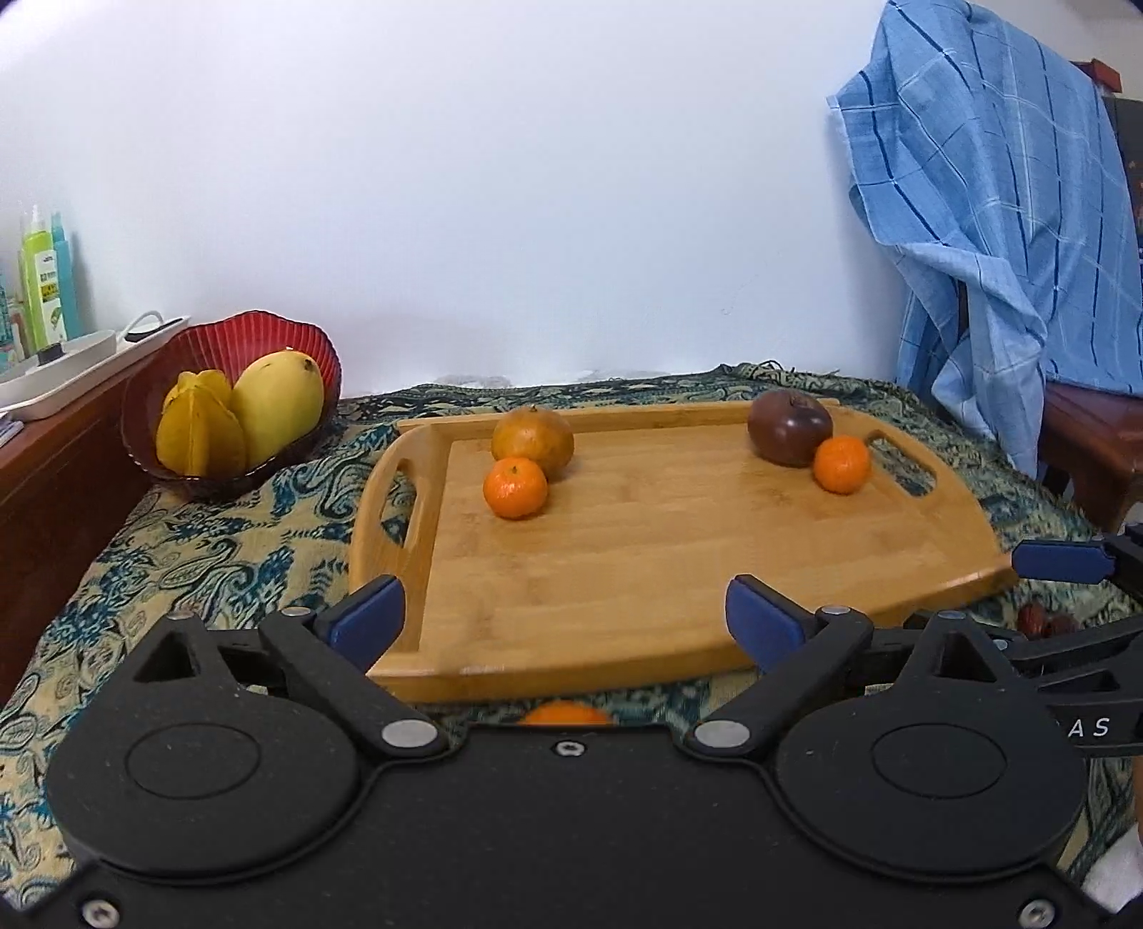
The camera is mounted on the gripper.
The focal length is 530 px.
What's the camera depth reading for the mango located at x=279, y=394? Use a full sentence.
Looking through the camera, the mango located at x=279, y=394 is about 14.3 inches away.
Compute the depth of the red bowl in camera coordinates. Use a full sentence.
The depth of the red bowl is 18.3 inches.
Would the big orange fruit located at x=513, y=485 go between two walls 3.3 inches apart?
Yes
